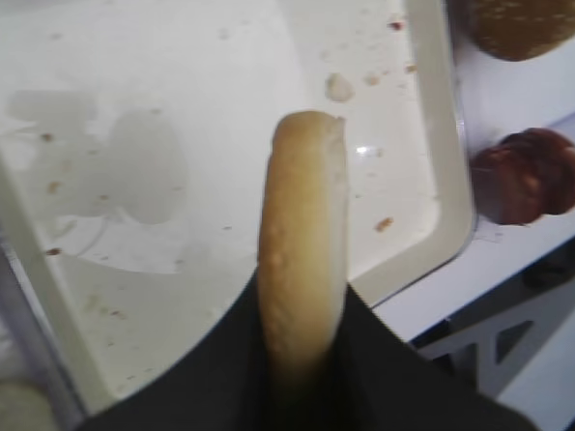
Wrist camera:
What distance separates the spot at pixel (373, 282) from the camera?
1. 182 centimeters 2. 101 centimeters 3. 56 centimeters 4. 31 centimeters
4
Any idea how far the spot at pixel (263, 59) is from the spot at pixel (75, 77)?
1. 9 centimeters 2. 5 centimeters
1
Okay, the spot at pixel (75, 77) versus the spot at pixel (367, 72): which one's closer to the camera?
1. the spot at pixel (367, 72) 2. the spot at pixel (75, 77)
2
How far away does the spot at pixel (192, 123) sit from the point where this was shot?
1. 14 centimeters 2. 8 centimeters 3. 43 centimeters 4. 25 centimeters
4
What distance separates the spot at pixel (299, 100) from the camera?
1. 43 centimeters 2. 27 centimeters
2
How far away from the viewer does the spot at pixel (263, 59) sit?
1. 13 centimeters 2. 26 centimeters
2
